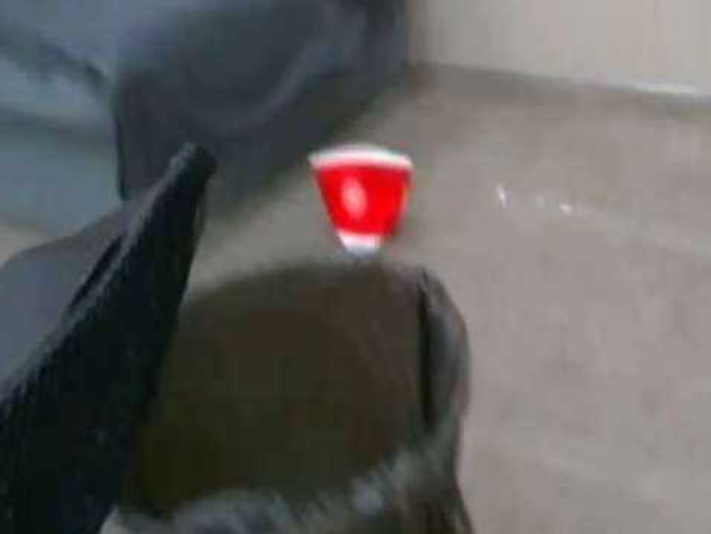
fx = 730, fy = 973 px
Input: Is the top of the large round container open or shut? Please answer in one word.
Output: Open
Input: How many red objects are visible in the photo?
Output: One red object
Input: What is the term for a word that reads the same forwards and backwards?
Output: Such a word is called a palindrome.
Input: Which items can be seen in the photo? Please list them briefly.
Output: Red and white cup, dark bin, gripper finger, grey furniture, floor, wall
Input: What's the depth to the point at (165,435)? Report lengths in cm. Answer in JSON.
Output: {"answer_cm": 57}
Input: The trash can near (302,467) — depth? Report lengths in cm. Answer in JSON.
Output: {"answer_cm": 62}
